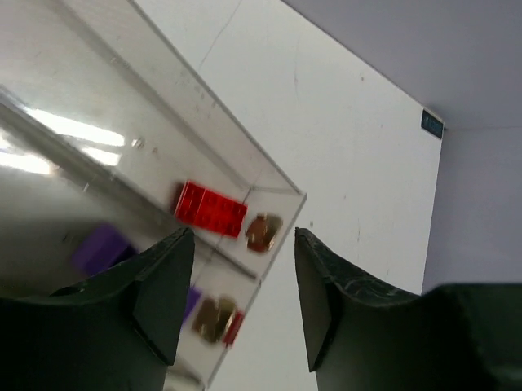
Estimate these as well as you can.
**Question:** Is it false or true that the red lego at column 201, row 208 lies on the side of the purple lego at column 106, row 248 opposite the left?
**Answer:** True

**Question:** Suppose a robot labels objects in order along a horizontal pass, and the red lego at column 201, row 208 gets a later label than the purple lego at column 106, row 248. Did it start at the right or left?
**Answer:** Left

